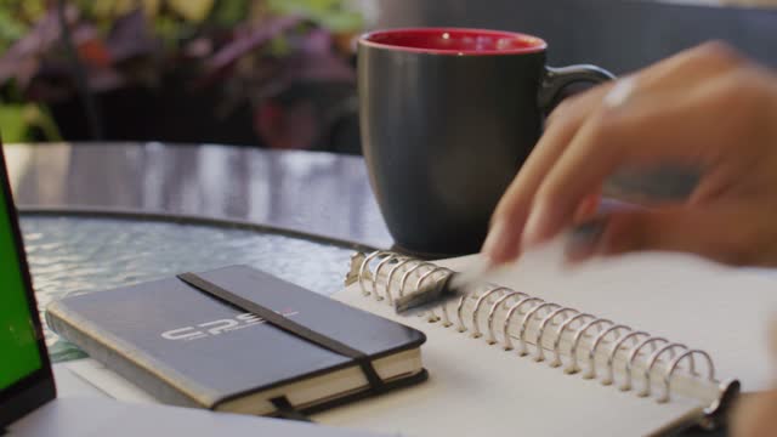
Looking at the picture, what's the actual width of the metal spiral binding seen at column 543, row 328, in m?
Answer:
around 0.023 metres
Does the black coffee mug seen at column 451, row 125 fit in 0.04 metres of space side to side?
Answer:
nope
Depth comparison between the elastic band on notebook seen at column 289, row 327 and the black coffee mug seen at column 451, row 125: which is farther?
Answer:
the black coffee mug
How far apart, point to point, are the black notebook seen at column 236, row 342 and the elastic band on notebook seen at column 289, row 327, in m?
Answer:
around 0.025 metres
